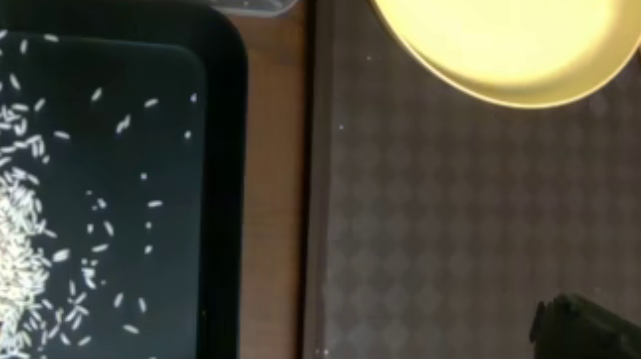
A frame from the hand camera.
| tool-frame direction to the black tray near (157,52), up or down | down |
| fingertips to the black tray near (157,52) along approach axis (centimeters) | 21.5 |
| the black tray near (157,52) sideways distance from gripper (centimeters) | left: 4.1 |
